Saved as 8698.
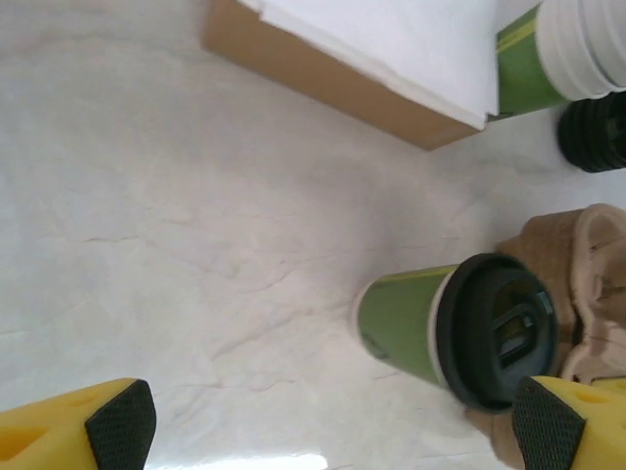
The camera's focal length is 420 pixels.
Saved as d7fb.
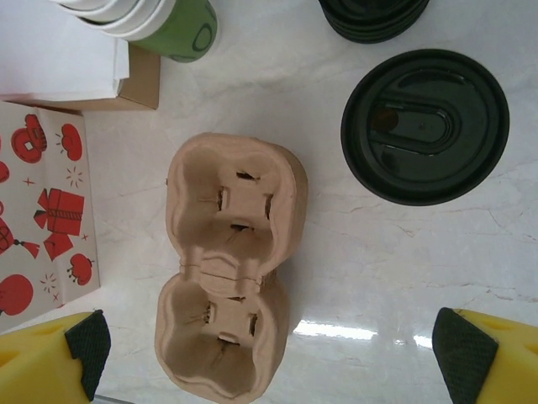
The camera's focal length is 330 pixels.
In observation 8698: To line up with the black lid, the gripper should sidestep right.
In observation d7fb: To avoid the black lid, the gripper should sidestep left.
